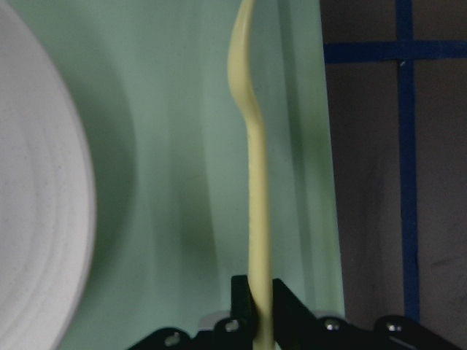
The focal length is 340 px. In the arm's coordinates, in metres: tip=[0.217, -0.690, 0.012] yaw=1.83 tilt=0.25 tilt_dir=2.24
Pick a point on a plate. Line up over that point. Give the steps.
Plate: at (47, 205)
Where the gripper would land: (260, 298)
Error right in the image: about -0.089 m
Error up in the image: about 0.047 m
Image right, in the arm's axes = (cos(yaw), sin(yaw)) = (cos(1.83), sin(1.83)) = (-0.256, 0.967)
Image up, in the arm's axes = (-sin(yaw), cos(yaw)) = (-0.967, -0.256)
Move = error right * image right + error up * image up = -0.089 * (-0.256, 0.967) + 0.047 * (-0.967, -0.256) = (-0.023, -0.098) m
Target = tip + move = (0.217, -0.690) + (-0.023, -0.098) = (0.194, -0.788) m
Distance to move = sqrt((-0.023)^2 + (-0.098)^2) = 0.101 m
Lined up already (within 0.02 m)? 0.101 >= 0.02, so no
